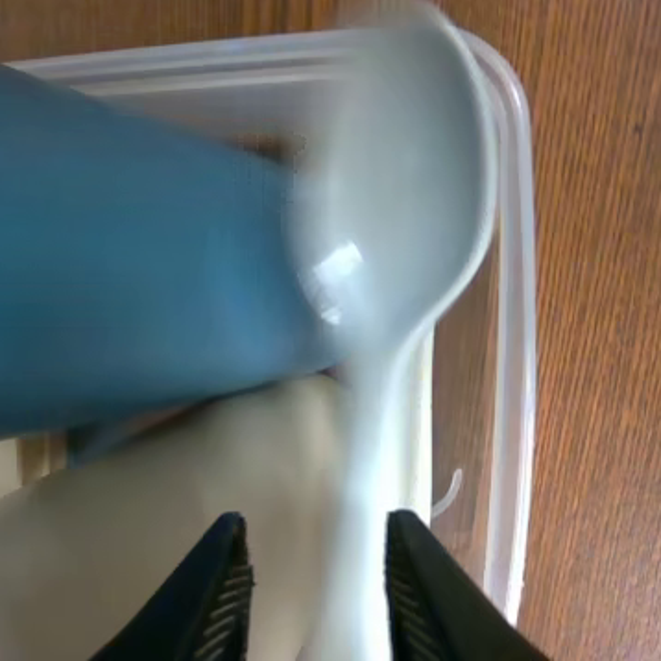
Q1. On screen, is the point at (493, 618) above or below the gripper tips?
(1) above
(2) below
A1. 2

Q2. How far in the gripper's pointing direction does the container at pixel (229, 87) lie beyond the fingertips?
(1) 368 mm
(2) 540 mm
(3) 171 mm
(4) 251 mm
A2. 3

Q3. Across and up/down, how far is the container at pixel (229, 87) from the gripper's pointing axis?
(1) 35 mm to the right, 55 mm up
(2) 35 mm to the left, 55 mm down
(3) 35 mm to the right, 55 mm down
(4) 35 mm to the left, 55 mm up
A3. 4

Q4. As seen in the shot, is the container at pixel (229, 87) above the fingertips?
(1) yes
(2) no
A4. 1

